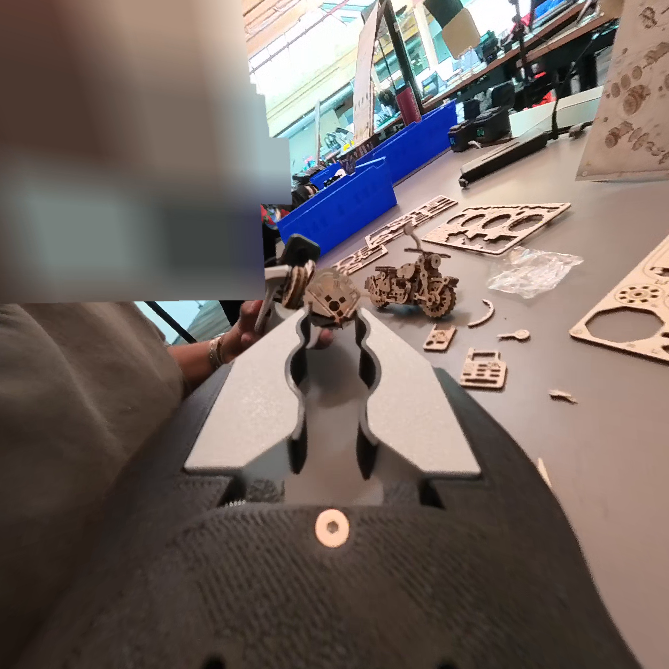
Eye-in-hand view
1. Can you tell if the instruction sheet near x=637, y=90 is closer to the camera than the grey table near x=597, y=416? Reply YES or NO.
NO.
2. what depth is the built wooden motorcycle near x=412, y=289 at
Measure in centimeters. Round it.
29 cm.
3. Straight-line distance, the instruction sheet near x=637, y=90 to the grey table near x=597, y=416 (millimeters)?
317 mm.
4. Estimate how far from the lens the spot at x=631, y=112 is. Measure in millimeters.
262 mm.
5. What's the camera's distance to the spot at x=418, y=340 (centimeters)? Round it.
27 cm.
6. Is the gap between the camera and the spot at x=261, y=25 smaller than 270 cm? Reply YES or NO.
NO.
